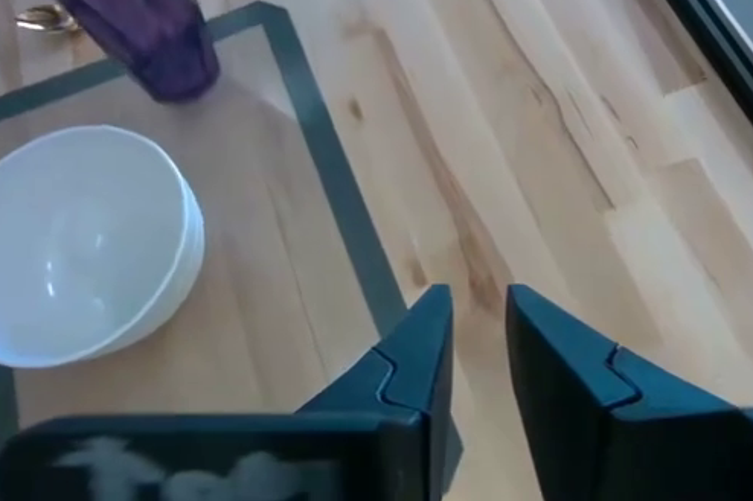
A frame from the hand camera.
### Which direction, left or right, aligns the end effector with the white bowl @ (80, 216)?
Left.

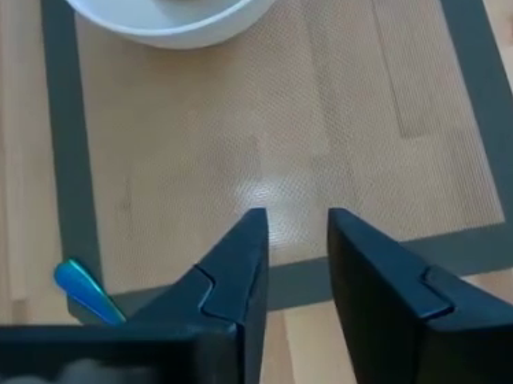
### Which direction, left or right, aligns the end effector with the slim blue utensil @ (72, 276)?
Left.

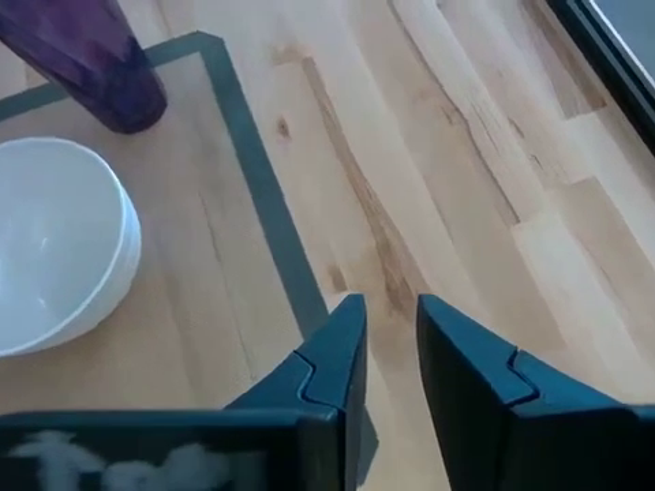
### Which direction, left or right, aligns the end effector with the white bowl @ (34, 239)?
Left.

